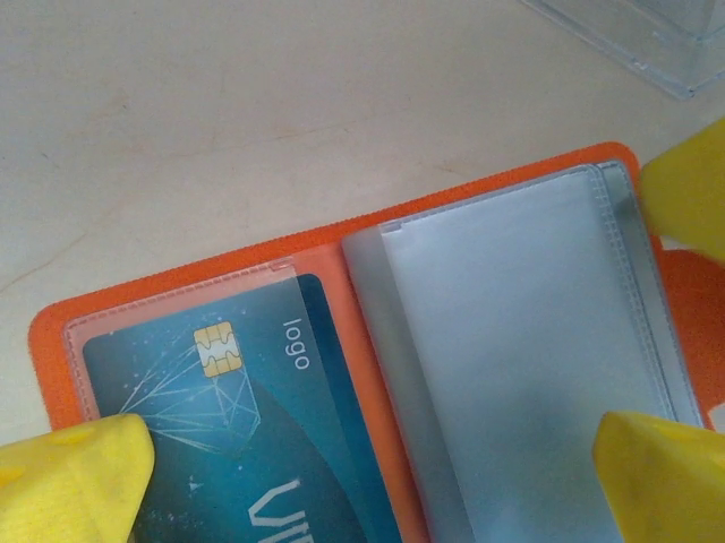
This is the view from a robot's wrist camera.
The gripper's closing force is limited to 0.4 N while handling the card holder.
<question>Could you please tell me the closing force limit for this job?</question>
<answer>0.4 N</answer>
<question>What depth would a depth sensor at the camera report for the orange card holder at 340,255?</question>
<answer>0.111 meters</answer>
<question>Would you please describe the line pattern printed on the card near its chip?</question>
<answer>It has thin, pale lines crossing to form a faceted, gem-like shape.</answer>
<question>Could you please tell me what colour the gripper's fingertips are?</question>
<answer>The gripper's fingertips are yellow.</answer>
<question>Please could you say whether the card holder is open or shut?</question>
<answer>It is open.</answer>
